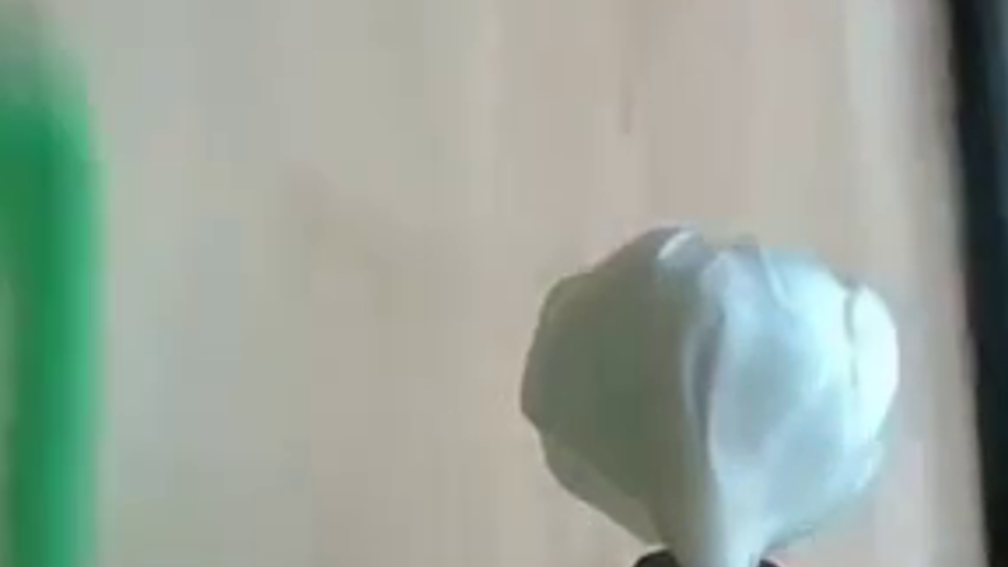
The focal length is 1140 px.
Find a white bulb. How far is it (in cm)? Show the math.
Position in the image: (712, 376)
Edges: (597, 266), (839, 508)
Size in pixels = √((839 - 597)² + (508 - 266)²) = 342 px
Physical size ≈ 3.1 cm
Depth = focal length · physical size / size in pixels = 1140 · 3.1 / 342 = 10.3 cm
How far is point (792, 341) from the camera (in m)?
0.098
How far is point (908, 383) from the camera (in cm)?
35.5
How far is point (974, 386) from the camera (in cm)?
38.2
